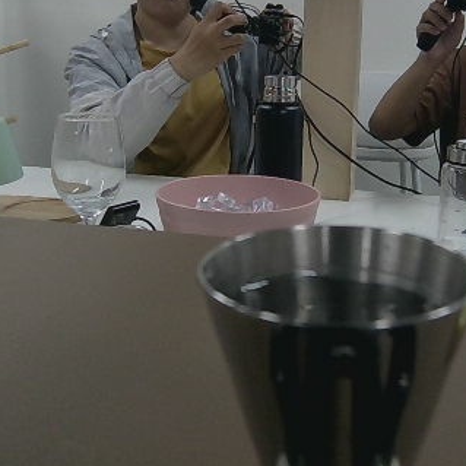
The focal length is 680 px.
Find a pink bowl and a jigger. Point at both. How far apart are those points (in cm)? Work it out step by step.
Pink bowl: pixel (257, 186), depth ≈ 88.8 cm
Jigger: pixel (355, 355), depth ≈ 19.0 cm
Offset across the image ≈ 4.8 cm
Depth offset = 88.8 − 19.0 = 69.8 cm
Total distance = √(offset across the image² + depth offset²) = √(4.8² + 69.8²) = 70.0 cm
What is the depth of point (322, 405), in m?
0.196
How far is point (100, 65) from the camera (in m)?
1.463
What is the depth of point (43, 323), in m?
0.419
